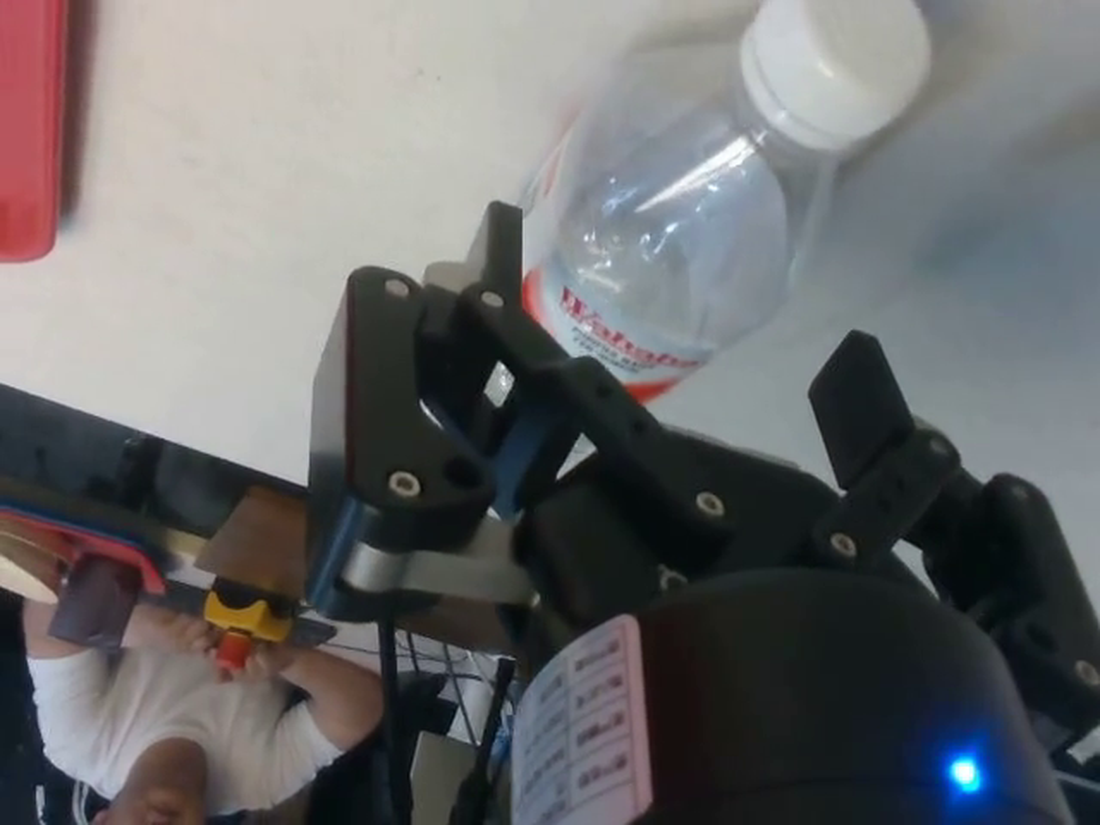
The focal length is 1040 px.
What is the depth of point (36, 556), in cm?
114.6
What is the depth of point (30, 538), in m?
1.130
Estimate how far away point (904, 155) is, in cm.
26.3
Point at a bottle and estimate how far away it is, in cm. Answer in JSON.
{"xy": [688, 188], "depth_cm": 22.3}
